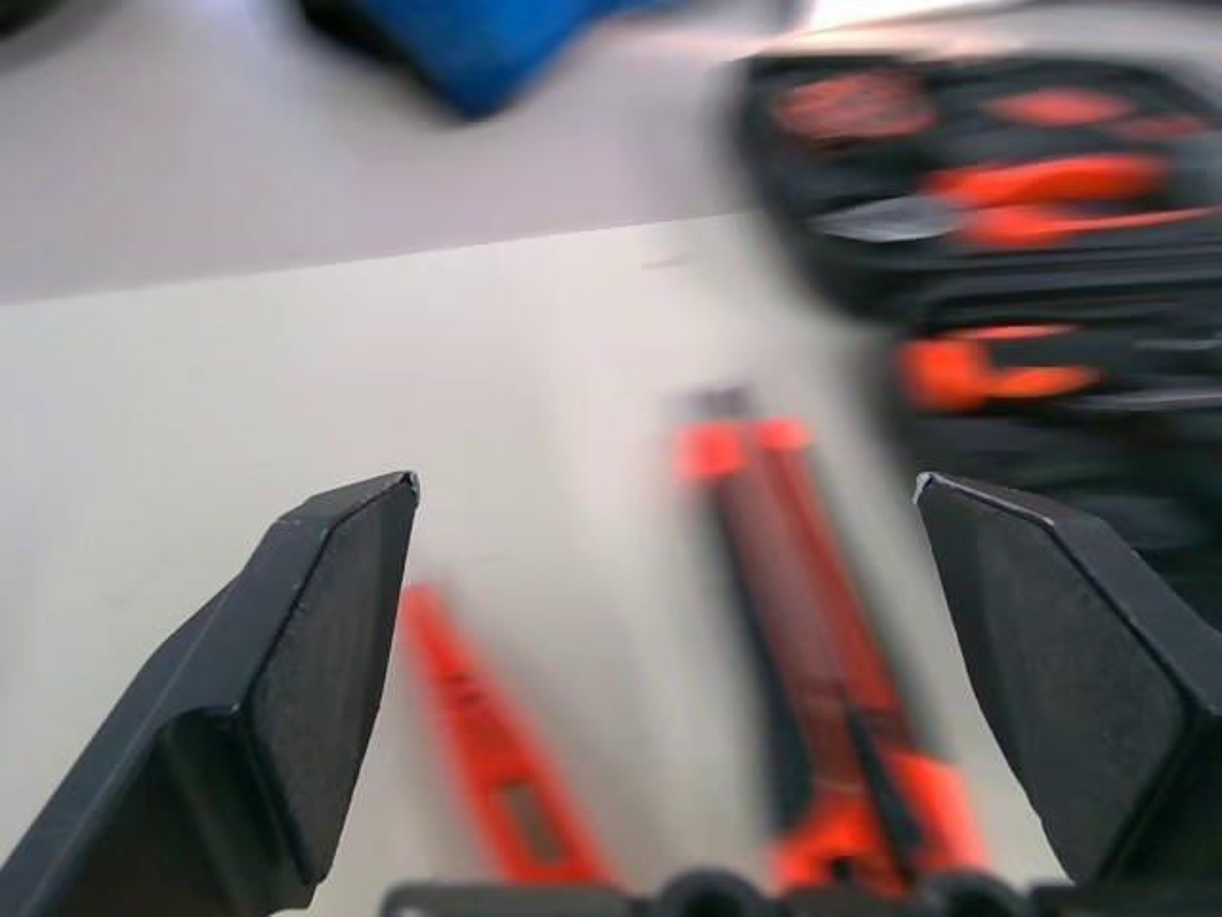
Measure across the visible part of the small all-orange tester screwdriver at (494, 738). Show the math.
Real size: about 1.6 cm
Edges: (446, 765), (522, 724)
Apparent size = sqrt((522 - 446)^2 + (765 - 724)^2) = 86 px
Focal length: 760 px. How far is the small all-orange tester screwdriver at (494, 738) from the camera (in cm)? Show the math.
Depth = focal length * real size / apparent size = 760 * 1.6 / 86 = 14.1 cm
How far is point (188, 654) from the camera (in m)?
0.06
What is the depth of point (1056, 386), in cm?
20.8
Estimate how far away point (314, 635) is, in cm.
6.9
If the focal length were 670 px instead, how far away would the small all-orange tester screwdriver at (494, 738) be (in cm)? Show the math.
Depth = focal length * real size / apparent size = 670 * 1.6 / 86 = 12.5 cm
